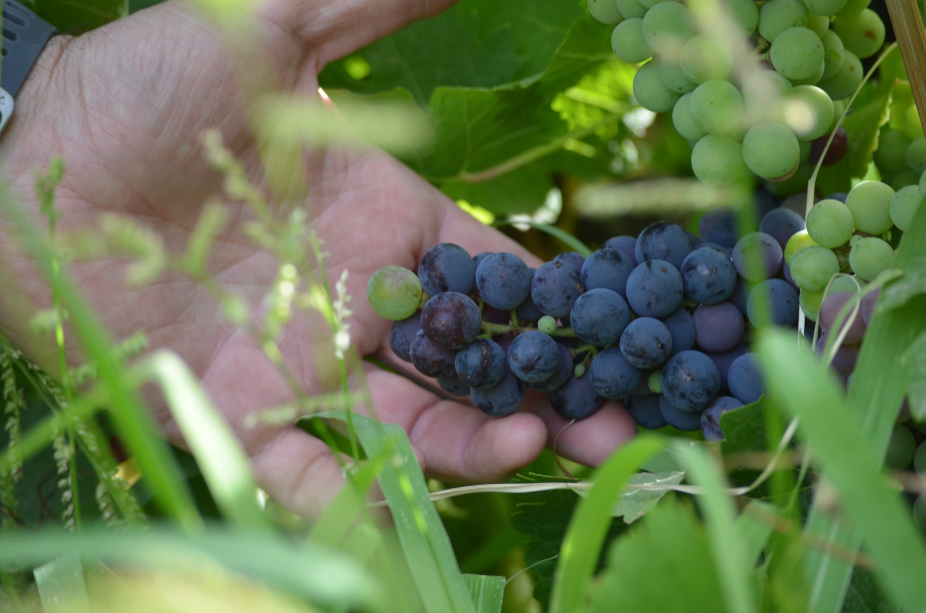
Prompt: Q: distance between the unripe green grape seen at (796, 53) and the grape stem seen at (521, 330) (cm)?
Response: 9.4

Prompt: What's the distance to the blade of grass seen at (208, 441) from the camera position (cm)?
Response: 14.3

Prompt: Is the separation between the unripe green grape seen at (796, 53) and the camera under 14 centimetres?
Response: No.

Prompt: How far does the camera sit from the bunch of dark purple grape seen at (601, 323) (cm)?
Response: 23.1

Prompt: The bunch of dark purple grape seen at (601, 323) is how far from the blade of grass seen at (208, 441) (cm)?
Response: 11.5

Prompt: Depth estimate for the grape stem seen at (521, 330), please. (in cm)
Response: 24.7

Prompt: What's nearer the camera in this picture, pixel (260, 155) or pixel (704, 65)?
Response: pixel (704, 65)

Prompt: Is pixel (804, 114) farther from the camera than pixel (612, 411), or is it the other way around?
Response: pixel (612, 411)

